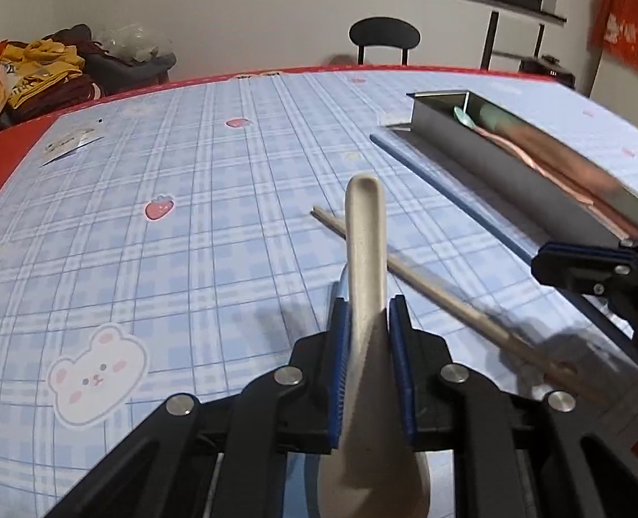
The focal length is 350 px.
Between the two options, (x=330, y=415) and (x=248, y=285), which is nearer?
(x=330, y=415)

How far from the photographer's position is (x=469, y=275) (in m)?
0.203

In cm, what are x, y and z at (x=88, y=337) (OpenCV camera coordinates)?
(-13.4, 4.8, 16.7)

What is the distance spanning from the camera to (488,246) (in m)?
0.221

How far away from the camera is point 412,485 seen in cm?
8.8

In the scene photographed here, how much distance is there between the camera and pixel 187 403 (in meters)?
0.074

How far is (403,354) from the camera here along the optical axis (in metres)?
0.090

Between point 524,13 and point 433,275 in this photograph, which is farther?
point 524,13

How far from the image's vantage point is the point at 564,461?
47 mm

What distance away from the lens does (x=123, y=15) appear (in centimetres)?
84.9

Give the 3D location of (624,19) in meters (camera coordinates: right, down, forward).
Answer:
(1.546, -1.218, 0.942)

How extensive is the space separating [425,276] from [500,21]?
5.402ft

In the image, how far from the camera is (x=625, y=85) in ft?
3.690

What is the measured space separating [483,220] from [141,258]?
9.63 inches

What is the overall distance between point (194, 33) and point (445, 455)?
4.319ft

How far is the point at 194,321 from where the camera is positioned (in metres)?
0.181

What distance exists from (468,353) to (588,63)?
2.290 meters

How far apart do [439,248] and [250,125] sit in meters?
0.249

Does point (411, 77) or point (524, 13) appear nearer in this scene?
point (411, 77)

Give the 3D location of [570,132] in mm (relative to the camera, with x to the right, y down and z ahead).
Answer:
(363, -180, 389)

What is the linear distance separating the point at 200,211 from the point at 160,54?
895mm

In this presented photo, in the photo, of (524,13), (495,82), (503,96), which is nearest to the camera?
(503,96)

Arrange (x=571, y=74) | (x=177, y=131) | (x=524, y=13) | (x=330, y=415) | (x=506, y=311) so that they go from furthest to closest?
(x=524, y=13), (x=571, y=74), (x=177, y=131), (x=506, y=311), (x=330, y=415)
